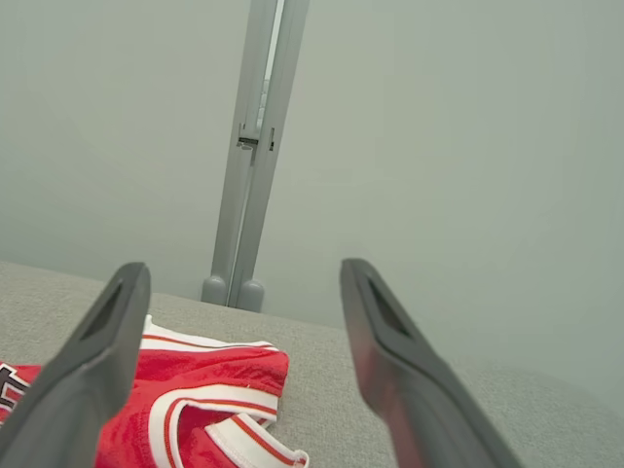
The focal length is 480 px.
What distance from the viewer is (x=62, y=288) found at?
1.475 feet

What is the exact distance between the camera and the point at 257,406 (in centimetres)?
32.0

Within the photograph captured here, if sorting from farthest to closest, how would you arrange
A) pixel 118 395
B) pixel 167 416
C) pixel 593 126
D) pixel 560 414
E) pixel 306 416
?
pixel 593 126 → pixel 560 414 → pixel 306 416 → pixel 167 416 → pixel 118 395

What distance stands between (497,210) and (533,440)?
434 millimetres

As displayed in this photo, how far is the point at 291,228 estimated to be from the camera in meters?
0.78

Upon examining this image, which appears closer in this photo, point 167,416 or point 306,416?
point 167,416

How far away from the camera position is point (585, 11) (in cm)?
69.2

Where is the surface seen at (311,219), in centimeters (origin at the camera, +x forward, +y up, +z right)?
(78.0, 2.3, -0.1)

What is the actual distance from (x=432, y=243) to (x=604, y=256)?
10.32 inches

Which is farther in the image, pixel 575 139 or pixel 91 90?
pixel 575 139

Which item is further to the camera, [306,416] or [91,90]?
[91,90]

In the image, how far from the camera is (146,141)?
0.71m

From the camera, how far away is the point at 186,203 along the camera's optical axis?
29.65 inches

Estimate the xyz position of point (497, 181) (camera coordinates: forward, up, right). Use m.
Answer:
(0.771, 0.078, 0.274)

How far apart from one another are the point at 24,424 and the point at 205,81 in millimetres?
684

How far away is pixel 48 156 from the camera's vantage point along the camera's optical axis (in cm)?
71.1

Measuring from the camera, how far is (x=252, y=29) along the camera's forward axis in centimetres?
66.9

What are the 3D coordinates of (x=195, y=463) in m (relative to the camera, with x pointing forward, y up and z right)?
(0.255, -0.127, -0.063)

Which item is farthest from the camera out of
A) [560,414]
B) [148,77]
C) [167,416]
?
[148,77]

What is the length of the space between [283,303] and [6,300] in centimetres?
49.5

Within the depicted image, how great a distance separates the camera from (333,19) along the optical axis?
67.6cm

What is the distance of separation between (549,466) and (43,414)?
0.42m

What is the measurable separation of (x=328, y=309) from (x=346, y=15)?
46.1cm
